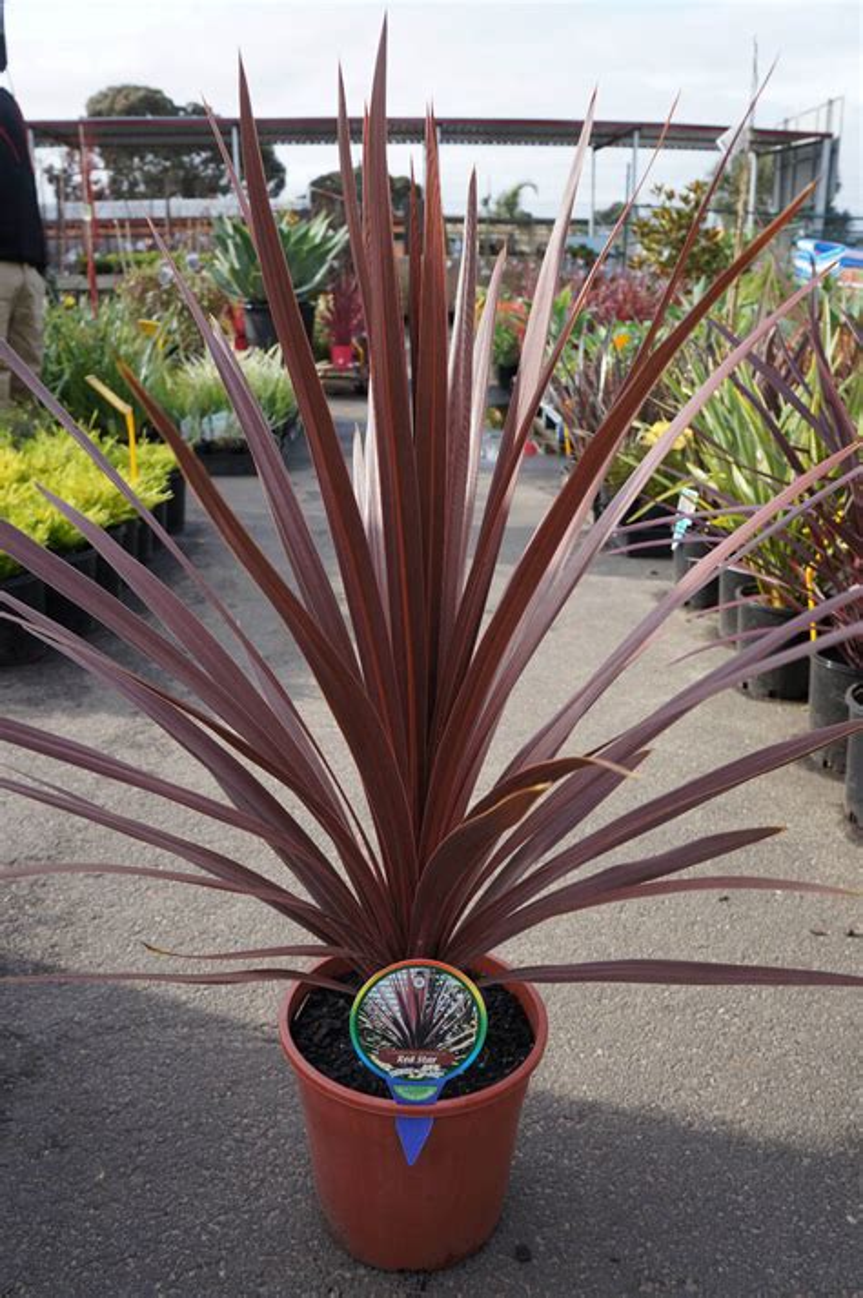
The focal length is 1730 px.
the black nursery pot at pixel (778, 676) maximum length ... 0.2 meters.
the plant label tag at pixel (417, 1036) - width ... 0.1 meters.
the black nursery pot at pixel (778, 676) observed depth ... 2.5 meters.
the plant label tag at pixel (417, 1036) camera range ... 1.4 meters.
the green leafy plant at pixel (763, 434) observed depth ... 2.5 meters.
